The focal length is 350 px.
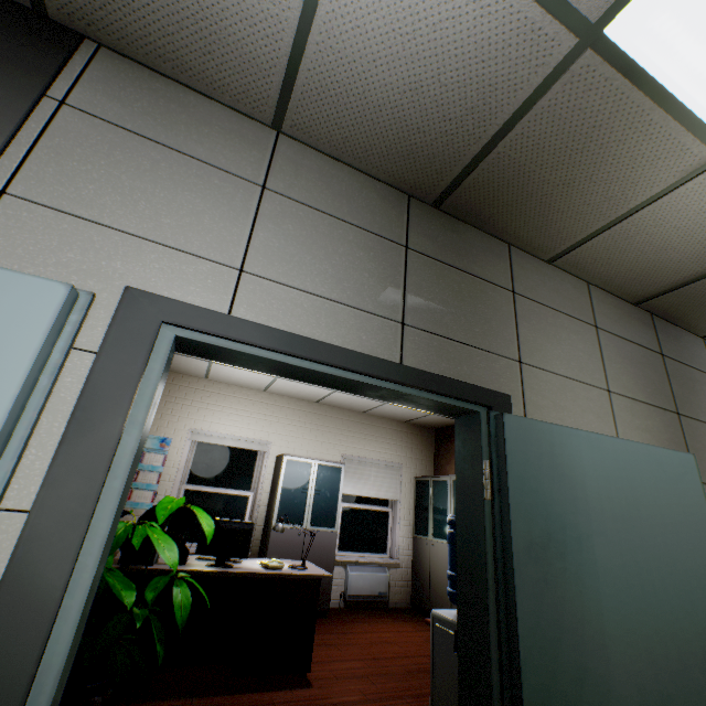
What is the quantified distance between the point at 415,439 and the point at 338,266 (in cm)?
633

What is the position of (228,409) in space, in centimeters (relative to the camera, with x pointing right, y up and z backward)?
(-214, -98, -608)

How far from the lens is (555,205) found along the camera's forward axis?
209 cm

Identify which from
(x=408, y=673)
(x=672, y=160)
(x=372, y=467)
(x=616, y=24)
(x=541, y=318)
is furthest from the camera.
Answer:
(x=372, y=467)

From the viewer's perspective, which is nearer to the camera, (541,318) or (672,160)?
(672,160)

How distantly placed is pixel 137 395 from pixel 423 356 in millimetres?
1241

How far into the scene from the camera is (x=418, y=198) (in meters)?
2.13

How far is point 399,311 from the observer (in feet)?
5.96

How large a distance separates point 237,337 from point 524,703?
1762mm

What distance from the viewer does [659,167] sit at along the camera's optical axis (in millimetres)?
1806

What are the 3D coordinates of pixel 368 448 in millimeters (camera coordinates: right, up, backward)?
(316, -1884, -6969)

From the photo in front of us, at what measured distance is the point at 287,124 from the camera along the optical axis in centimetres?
180

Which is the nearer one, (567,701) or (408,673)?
(567,701)

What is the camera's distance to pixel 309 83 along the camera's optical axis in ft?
5.29

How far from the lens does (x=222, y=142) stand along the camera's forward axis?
168 centimetres

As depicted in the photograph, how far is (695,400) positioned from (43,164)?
14.3 feet

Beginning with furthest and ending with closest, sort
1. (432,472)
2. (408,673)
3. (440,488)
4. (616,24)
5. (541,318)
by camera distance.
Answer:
(432,472) → (440,488) → (408,673) → (541,318) → (616,24)

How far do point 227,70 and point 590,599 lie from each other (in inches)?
113

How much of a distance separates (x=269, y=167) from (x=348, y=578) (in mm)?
6277

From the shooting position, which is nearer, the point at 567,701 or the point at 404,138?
the point at 567,701

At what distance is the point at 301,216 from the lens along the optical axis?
174cm

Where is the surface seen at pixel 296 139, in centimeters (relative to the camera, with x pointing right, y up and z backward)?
(-30, 114, -188)

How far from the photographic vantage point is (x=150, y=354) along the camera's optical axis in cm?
124
